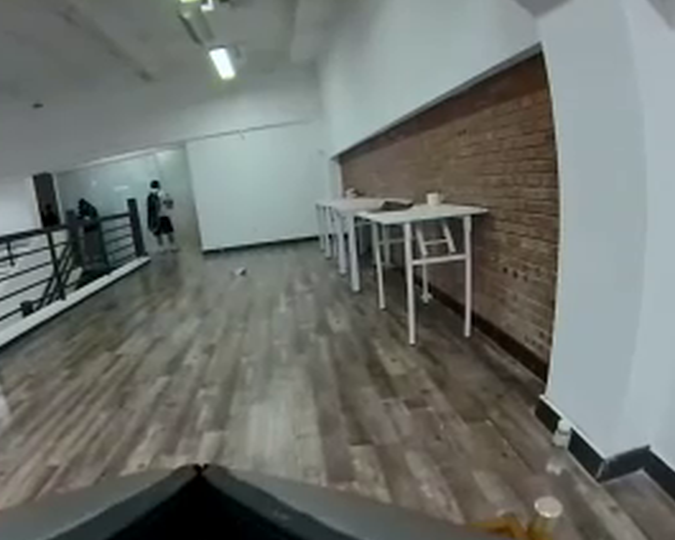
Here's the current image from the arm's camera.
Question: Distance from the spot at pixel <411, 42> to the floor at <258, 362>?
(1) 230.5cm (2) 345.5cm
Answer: 1

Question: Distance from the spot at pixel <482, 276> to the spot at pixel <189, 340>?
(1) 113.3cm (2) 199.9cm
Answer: 2

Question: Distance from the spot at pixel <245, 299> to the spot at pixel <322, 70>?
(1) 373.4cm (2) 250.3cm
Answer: 1

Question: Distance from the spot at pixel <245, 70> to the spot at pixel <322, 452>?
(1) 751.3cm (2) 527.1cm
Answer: 2

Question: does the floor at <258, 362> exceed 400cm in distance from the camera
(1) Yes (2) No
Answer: 2

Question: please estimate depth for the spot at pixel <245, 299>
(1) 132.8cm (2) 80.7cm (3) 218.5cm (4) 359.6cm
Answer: 4

